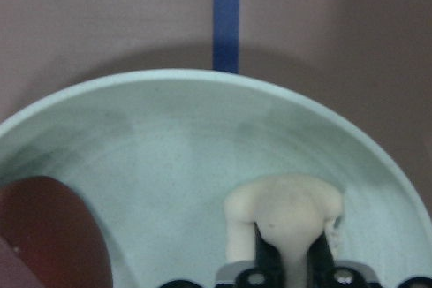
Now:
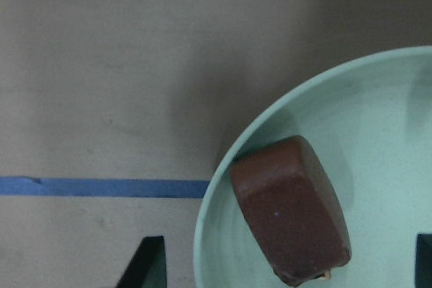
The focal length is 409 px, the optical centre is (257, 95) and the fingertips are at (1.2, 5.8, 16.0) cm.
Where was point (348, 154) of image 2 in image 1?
[127, 195]
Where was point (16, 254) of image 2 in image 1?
out of view
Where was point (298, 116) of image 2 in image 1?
[49, 151]
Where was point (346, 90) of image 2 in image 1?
[105, 120]
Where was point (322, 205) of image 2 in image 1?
[25, 267]
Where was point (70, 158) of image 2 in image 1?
out of view
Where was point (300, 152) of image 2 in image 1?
[8, 200]
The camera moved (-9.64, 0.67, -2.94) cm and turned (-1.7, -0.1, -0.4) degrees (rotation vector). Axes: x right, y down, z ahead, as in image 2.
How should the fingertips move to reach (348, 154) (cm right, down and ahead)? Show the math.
Same point in image 1: (127, 195)
Lens distortion: small
Corrected for the turn = (127, 195) rotated by (1.7, 0.1, 0.4) degrees = (128, 181)
Shift in x = 128 - 348 = -220 px
Pixels from centre = 128 - 257 = -129 px
Depth = (focal length × move right - pixels from centre × move ahead) / shift = (409 × (-9.64) - (-129) × (-2.94)) / (-220) = (-3942.76 - 379.26) / (-220) = -4322.02 / (-220) = 19.6 cm
Right of the camera = (x - centre x) × depth / focal length = (348 - 257) × 19.6 / 409 = 4.4 cm
Down from the camera = (y - centre y) × depth / focal length = (154 - 95) × 19.6 / 409 = 2.8 cm
From the fingertips = (right, down, depth) - fingertips = (4.4, 2.8, 19.6) - (1.2, 5.8, 16.0) = (3.2, -3.0, 3.6) cm
Would the fingertips close on that exact spot? no
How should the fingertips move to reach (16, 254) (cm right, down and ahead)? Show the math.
Same point in image 1: out of view, so can't triangulate
Depth by eye ≈ 21.3 cm
Right of the camera = (x - centre x) × depth / focal length = (16 - 257) × 21.3 / 409 = -12.6 cm
Down from the camera = (y - centre y) × depth / focal length = (254 - 95) × 21.3 / 409 = 8.3 cm
From the fingertips = (right, down, depth) - fingertips = (-12.6, 8.3, 21.3) - (1.2, 5.8, 16.0) = (-13.8, 2.5, 5.3) cm
Would the fingertips close on that exact spot? no
